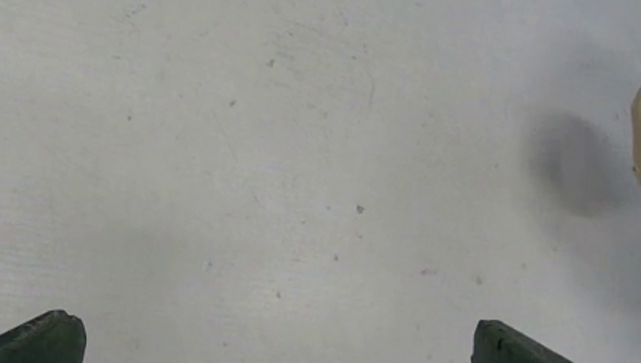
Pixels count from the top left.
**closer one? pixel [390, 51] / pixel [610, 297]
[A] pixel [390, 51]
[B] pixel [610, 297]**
A

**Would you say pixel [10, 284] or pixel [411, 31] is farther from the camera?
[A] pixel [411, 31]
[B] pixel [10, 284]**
A

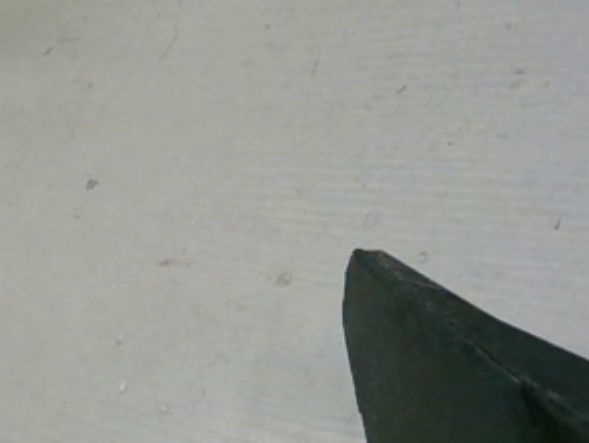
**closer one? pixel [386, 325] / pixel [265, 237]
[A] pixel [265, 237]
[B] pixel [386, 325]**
B

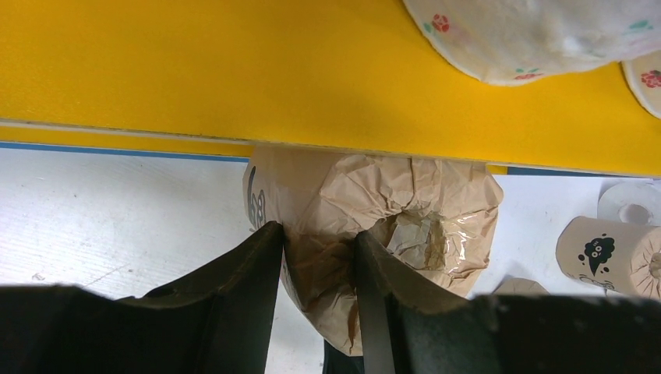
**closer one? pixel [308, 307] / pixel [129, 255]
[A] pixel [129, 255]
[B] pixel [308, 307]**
B

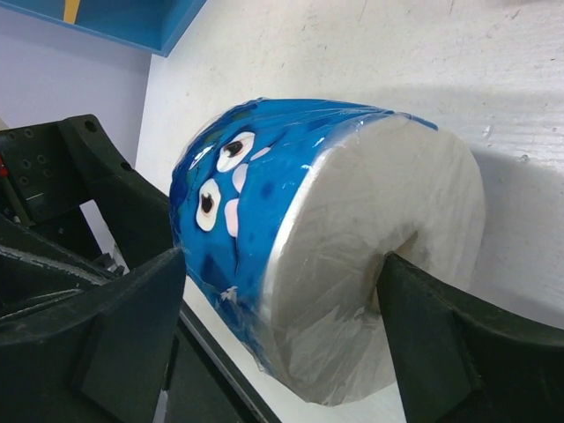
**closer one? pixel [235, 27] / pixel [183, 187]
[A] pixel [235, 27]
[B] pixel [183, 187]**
B

